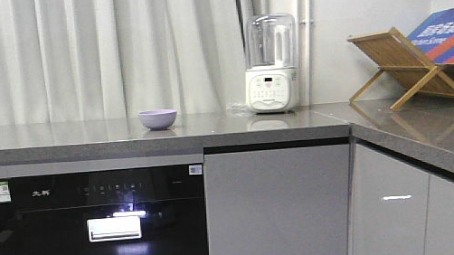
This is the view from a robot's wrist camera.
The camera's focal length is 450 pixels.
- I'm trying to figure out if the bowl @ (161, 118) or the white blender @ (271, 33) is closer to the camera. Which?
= bowl
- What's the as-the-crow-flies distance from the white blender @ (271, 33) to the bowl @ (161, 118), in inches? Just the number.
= 23.2
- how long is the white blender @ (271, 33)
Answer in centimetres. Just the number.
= 36.6
